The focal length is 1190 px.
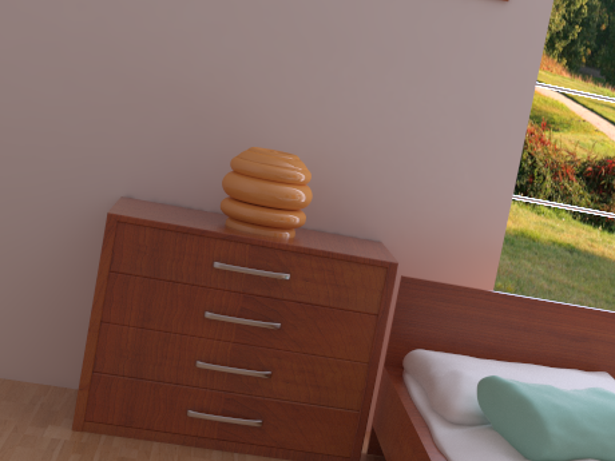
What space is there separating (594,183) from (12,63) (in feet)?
10.7

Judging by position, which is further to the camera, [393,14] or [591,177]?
[591,177]

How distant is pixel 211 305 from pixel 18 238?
72cm

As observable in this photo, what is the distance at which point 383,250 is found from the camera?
3.58m

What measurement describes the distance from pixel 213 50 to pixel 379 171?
63 centimetres

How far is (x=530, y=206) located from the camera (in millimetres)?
5920

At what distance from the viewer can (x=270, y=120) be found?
146 inches

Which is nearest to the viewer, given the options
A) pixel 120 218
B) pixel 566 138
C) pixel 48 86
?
pixel 120 218

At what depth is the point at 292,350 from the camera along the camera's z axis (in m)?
3.39

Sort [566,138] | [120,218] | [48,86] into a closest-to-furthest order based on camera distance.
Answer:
[120,218]
[48,86]
[566,138]

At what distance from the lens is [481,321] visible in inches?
140

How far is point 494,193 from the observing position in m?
3.77

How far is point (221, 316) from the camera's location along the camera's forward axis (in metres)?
3.34

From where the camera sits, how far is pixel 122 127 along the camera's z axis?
3.68m

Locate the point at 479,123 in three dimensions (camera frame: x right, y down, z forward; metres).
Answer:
(0.55, -0.34, 3.74)

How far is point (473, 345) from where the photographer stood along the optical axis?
11.7 ft

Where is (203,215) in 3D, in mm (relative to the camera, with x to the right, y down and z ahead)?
(-307, -43, 3610)

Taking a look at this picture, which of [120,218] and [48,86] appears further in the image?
[48,86]

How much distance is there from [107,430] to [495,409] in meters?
1.14

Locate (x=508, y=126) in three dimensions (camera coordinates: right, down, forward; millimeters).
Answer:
(641, -333, 3745)

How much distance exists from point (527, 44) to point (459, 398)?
4.25ft

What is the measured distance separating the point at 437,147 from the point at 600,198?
2439 millimetres

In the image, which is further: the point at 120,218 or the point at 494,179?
the point at 494,179
